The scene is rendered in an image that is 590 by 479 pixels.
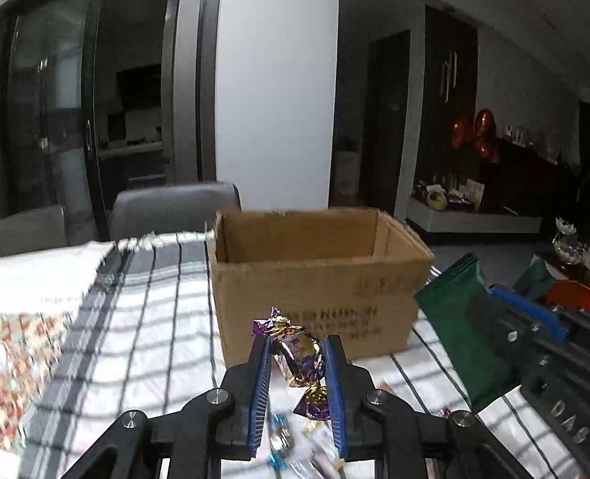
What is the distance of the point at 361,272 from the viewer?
0.880 feet

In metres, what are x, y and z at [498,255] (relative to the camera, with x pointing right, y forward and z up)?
(2.013, 2.313, -0.099)

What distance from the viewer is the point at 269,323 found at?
0.12 metres

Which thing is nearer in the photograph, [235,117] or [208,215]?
[208,215]

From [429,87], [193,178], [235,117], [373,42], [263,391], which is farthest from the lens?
[373,42]

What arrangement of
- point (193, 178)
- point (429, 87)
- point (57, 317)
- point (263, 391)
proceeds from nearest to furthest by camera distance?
1. point (263, 391)
2. point (57, 317)
3. point (193, 178)
4. point (429, 87)

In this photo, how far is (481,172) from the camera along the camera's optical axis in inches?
91.89

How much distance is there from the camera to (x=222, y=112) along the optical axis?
1.25 meters

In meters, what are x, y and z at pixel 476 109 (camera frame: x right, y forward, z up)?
(1.773, 2.217, 1.347)

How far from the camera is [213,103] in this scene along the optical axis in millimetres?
1222

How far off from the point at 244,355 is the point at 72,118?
1.68 m

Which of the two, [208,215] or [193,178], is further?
[193,178]

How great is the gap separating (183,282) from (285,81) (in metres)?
1.15

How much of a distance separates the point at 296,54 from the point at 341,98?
238.9 cm

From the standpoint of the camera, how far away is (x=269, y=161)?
1403mm

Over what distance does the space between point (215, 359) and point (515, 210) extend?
3.44 m

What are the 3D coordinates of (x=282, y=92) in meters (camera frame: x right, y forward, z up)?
(-0.060, 1.269, 0.719)

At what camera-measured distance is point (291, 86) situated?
1262 mm

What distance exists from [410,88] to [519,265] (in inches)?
78.22

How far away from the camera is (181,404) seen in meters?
0.26

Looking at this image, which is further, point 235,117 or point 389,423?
point 235,117

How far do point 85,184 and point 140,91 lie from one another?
2206 millimetres

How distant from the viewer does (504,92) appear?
217.4 cm
